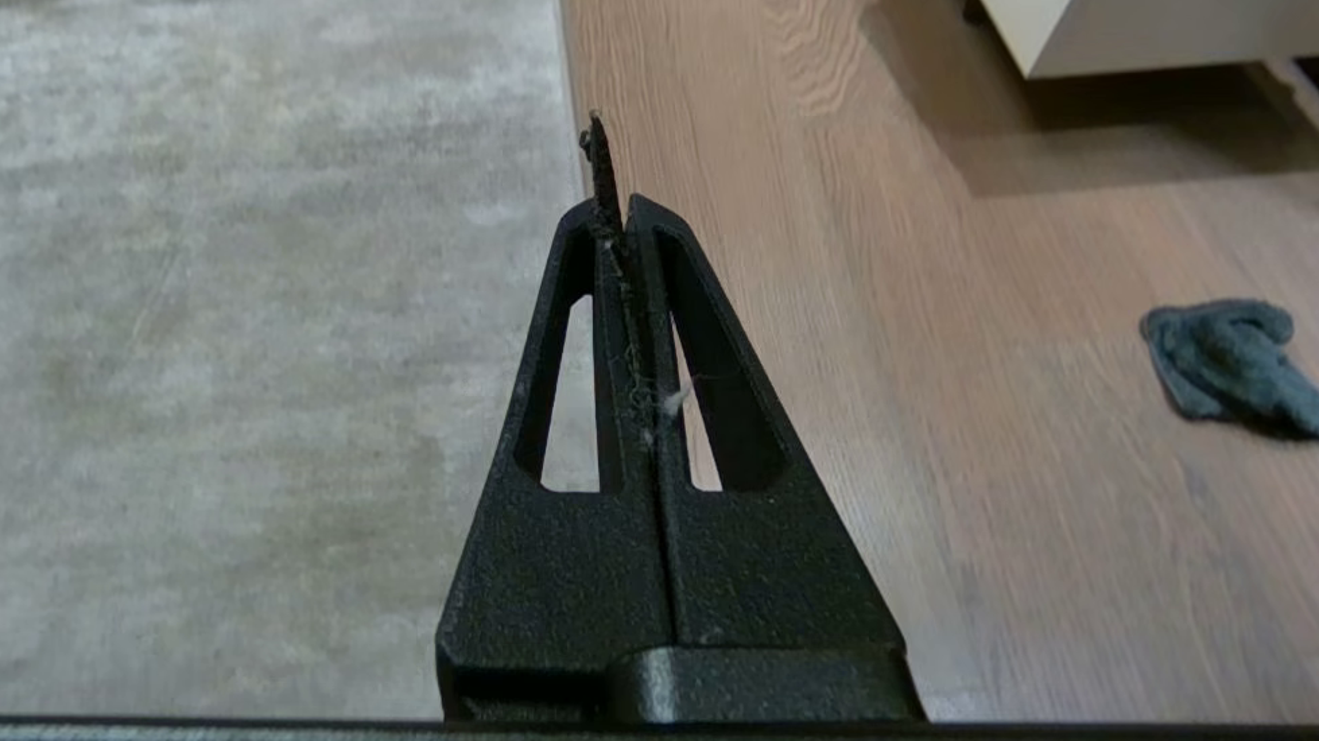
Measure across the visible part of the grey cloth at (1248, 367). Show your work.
Actual span ≈ 11.5 cm
Edges: (1241, 422), (1257, 300)
Apparent span = sqrt((1257 - 1241)^2 + (422 - 300)^2) = 123 px
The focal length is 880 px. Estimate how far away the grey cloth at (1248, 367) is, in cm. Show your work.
Depth = focal length * actual span / apparent span = 880 * 11.5 / 123 = 82.3 cm
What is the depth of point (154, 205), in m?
0.961
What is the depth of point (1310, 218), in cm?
91.6
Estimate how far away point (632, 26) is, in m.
1.110
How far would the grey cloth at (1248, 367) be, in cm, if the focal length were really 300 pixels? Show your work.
Depth = focal length * actual span / apparent span = 300 * 11.5 / 123 = 28.0 cm
